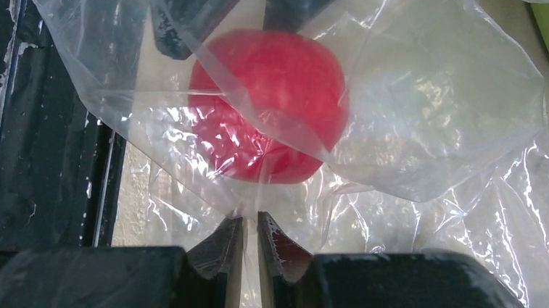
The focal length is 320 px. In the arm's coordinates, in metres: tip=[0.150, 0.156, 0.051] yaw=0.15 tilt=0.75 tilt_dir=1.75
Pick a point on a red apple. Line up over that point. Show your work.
Red apple: pixel (286, 69)
Where the gripper would land: (252, 202)
Offset right in the picture: about 0.017 m
Offset up in the picture: about 0.065 m
Picture right, in the arm's axes = (cos(yaw), sin(yaw)) = (cos(0.15), sin(0.15)) = (0.989, 0.149)
Picture up, in the arm's axes = (-sin(yaw), cos(yaw)) = (-0.149, 0.989)
Move = offset right * picture right + offset up * picture up = 0.017 * (0.989, 0.149) + 0.065 * (-0.149, 0.989) = (0.007, 0.067) m
New position = tip + move = (0.150, 0.156) + (0.007, 0.067) = (0.157, 0.223) m
Distance to move = sqrt(0.007^2 + 0.067^2) = 0.067 m
Already lined up (within 0.02 m)? 0.067 >= 0.02, so no
